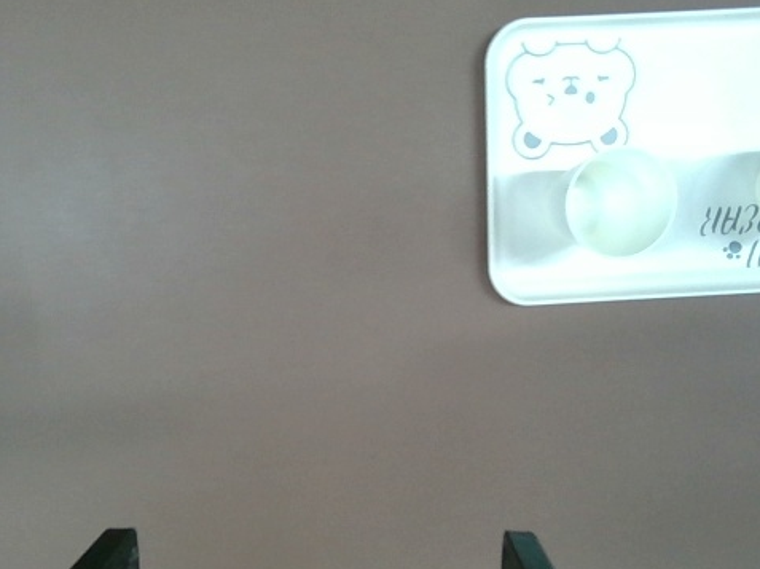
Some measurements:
<question>Looking from the bottom of the picture upward, is the bear drawing seen earlier than the cup?
A: yes
B: no</question>
<answer>B</answer>
<question>To move the cup off the picture by the shortest route, should it be slid left or right?
A: left
B: right</question>
<answer>B</answer>
